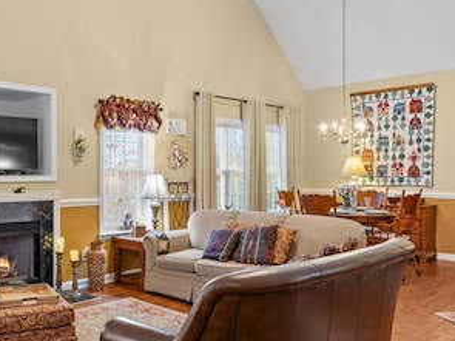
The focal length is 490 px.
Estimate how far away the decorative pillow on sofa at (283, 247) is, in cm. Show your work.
Endpoints: (287, 226), (281, 264)
Real span ≈ 35.9 cm
Apparent span = sqrt((287 - 281)^2 + (264 - 226)^2) = 38 px
Distance from the camera = focal length * real span / apparent span = 490 * 35.9 / 38 = 462.9 cm
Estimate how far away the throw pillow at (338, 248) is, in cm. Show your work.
Endpoints: (318, 253), (359, 243)
Real span ≈ 33.0 cm
Apparent span = sqrt((359 - 318)^2 + (253 - 243)^2) = 42 px
Distance from the camera = focal length * real span / apparent span = 490 * 33.0 / 42 = 385.0 cm
